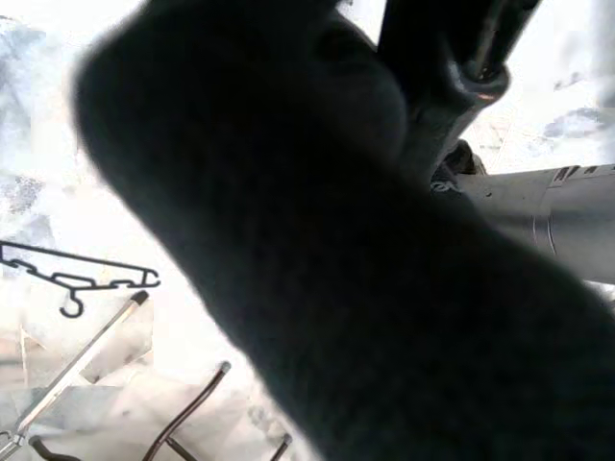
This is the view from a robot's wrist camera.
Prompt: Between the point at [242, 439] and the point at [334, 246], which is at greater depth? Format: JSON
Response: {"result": "point at [242, 439]"}

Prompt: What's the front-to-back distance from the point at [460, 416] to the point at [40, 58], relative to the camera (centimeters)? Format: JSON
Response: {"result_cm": 59.7}

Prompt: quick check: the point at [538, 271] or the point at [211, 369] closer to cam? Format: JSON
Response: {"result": "point at [538, 271]"}

